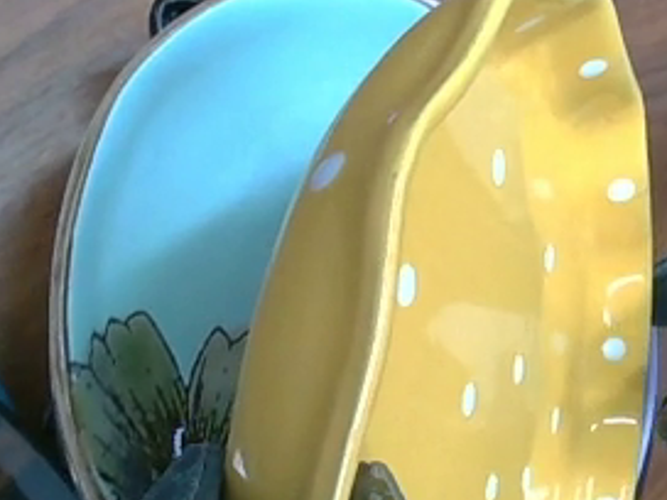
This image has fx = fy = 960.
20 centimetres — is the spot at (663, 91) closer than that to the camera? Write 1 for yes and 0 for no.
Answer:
0
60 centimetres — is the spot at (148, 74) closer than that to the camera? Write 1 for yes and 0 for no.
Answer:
1
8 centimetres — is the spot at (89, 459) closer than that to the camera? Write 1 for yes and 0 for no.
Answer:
0
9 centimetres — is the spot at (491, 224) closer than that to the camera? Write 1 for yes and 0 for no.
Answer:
0
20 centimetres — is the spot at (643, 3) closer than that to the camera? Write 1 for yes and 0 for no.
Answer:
0
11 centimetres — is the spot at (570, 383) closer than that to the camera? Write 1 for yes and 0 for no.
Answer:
0
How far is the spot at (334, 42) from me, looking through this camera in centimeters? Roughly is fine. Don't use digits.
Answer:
Twenty-seven centimetres.
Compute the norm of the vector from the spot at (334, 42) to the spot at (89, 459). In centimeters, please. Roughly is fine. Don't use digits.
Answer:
Fourteen centimetres.
